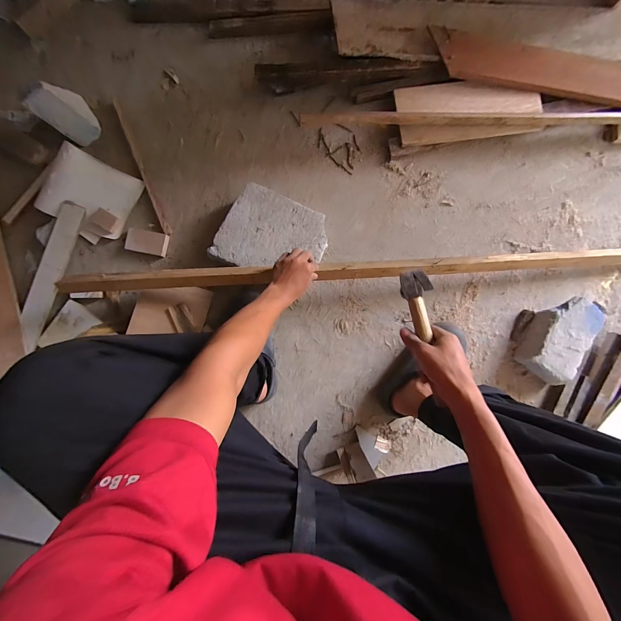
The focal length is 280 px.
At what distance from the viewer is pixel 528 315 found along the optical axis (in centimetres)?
74.2

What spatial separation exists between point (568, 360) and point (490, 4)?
94.8cm

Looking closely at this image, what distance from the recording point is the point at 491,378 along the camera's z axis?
2.428 ft

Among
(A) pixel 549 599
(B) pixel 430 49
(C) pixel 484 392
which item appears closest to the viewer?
(A) pixel 549 599

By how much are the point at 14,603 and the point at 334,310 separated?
655 millimetres

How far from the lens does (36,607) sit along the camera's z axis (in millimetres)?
134

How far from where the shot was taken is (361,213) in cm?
75.8

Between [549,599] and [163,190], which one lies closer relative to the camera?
[549,599]

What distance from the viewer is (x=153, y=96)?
0.741m

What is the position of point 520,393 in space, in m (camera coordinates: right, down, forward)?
(0.564, 0.224, 0.759)

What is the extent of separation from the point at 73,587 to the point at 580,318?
3.124 ft

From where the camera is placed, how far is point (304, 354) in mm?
737

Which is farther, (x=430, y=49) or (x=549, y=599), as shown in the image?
(x=430, y=49)

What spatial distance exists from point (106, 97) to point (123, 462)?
936 millimetres

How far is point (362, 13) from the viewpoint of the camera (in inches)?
27.48

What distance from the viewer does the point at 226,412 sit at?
0.297 metres

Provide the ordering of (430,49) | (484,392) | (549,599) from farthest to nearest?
1. (430,49)
2. (484,392)
3. (549,599)

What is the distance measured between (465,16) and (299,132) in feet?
1.654

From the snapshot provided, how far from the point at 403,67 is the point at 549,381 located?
872 mm

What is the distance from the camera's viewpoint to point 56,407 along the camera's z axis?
23.4 cm

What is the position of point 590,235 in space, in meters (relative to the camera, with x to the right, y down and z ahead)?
(0.766, -0.204, 0.771)

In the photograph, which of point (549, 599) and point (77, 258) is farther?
point (77, 258)

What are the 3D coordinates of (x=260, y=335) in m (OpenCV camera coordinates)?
(-0.071, 0.036, 0.397)
